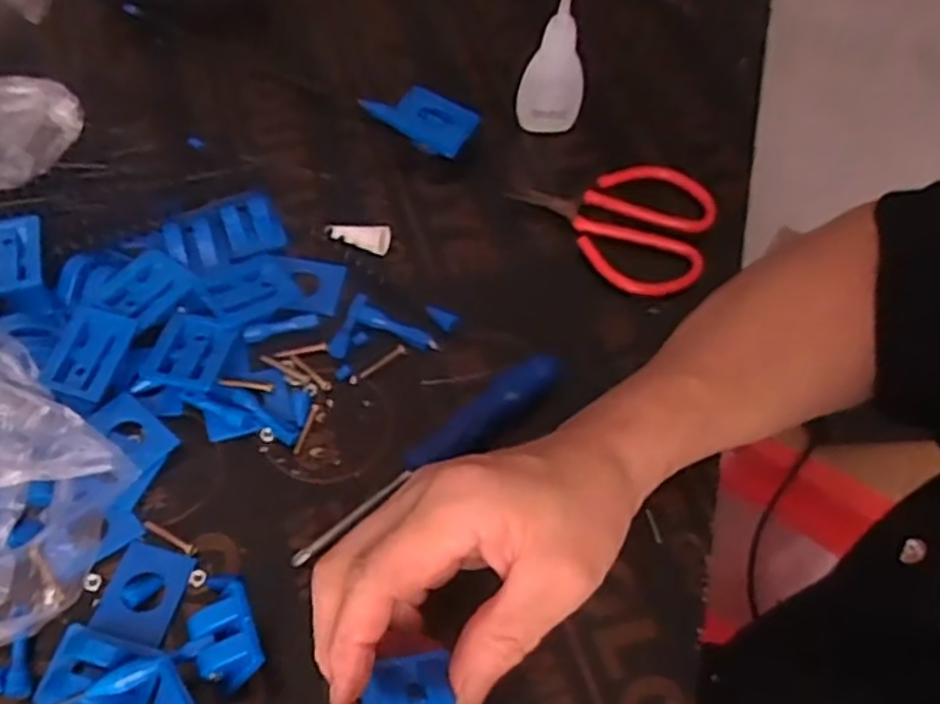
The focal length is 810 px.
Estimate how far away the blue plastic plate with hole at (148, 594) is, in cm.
34.7
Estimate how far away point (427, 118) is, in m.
0.460
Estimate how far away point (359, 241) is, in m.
0.429
